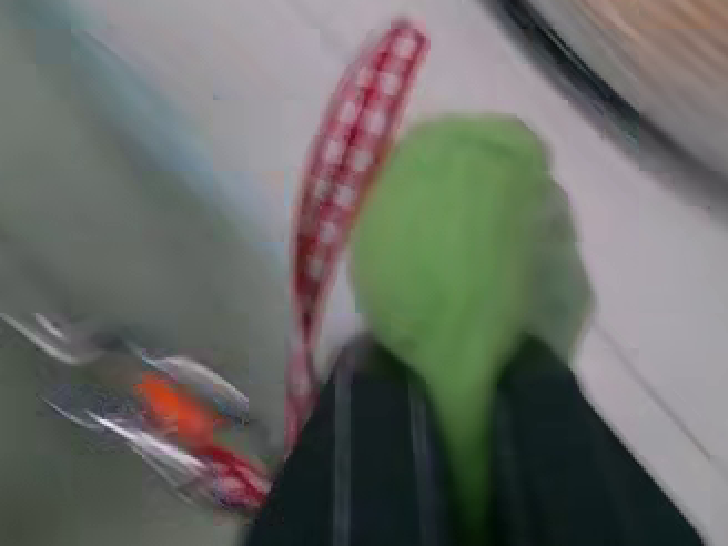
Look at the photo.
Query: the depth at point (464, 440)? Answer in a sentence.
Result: The camera is 7.5 cm from point (464, 440).
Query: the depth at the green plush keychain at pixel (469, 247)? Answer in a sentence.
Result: The camera is 8.2 cm from the green plush keychain at pixel (469, 247).
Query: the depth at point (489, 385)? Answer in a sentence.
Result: The camera is 7.7 cm from point (489, 385).
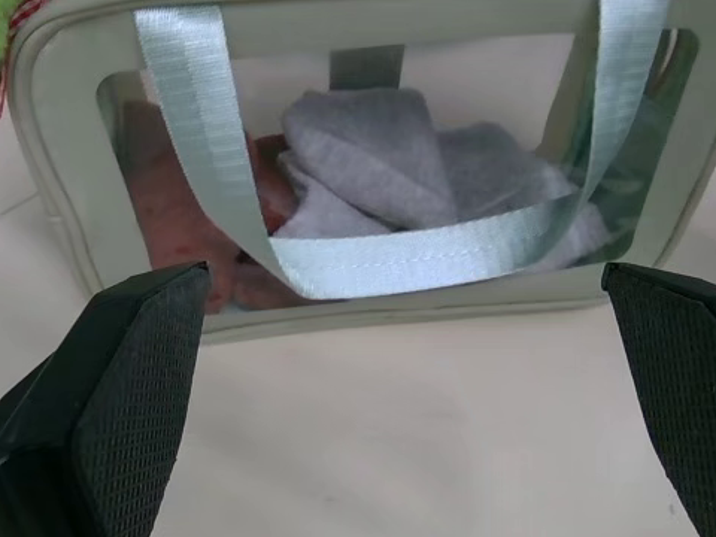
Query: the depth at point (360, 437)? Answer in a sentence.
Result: The camera is 22.5 cm from point (360, 437).
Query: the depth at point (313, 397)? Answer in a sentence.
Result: The camera is 23.6 cm from point (313, 397).
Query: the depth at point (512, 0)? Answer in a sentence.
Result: The camera is 17.4 cm from point (512, 0).
